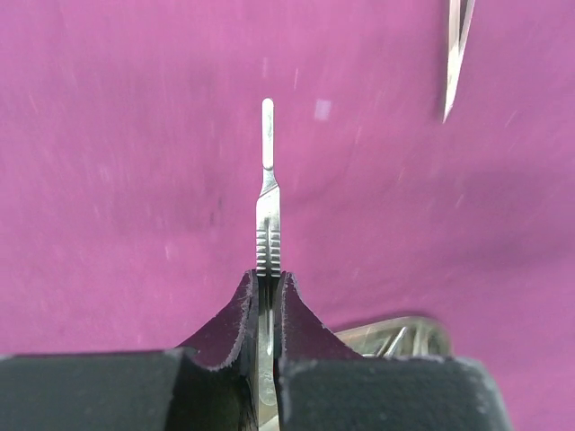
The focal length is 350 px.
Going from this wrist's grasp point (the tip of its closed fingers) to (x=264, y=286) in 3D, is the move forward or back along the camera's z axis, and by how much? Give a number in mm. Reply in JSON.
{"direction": "back", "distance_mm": 24}

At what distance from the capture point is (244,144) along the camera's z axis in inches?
7.21

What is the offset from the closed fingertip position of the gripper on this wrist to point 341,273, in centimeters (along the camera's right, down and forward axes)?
(3.8, 0.9, 6.6)

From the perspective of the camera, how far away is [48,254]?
0.194 metres

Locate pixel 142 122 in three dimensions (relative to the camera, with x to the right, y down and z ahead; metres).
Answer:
(-0.076, -0.048, 0.175)

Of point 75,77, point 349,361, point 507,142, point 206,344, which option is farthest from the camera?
point 507,142

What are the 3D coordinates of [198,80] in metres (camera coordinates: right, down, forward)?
(-0.047, -0.068, 0.170)

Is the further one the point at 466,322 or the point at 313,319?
the point at 466,322

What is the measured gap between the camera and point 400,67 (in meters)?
0.177

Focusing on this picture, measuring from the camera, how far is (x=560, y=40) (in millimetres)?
180

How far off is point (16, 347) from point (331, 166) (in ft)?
0.720

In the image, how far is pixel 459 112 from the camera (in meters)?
0.188

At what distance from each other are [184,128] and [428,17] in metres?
0.133

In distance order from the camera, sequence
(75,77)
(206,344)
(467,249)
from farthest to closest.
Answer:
(467,249)
(75,77)
(206,344)

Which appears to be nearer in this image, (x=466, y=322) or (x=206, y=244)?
(x=206, y=244)

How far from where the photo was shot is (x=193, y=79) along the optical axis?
0.170m

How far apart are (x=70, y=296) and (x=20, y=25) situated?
0.463 ft

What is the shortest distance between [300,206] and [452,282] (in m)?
0.112

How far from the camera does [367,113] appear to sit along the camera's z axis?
0.183m

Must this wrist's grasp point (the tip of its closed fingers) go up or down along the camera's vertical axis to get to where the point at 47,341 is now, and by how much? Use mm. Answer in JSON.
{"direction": "down", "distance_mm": 51}

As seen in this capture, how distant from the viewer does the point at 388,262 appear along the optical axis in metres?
0.214

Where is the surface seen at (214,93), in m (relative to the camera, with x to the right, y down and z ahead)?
(-0.039, -0.062, 0.173)

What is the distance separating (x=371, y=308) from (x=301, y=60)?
15.3cm

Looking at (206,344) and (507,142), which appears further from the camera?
(507,142)

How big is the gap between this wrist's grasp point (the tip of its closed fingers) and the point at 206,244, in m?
0.067

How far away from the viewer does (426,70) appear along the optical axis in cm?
17.8

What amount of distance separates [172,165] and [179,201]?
0.020 metres
